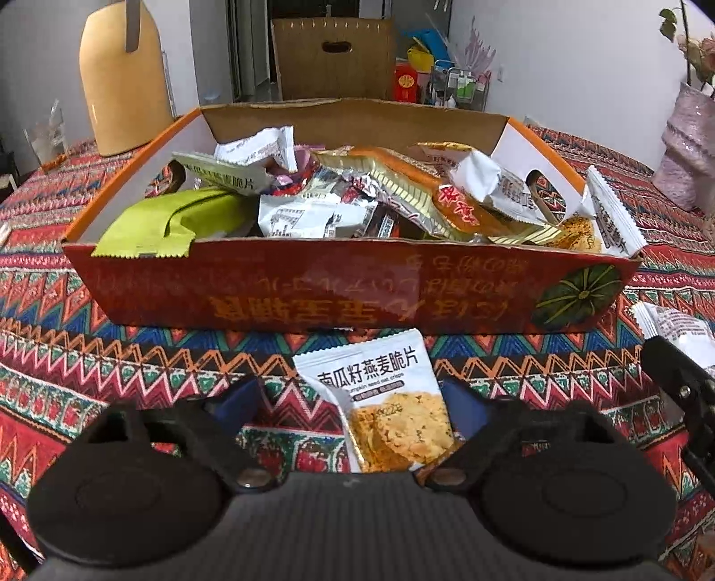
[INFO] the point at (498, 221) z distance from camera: 157 mm
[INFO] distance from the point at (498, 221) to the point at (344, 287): 86 mm
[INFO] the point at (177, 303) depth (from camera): 158 mm
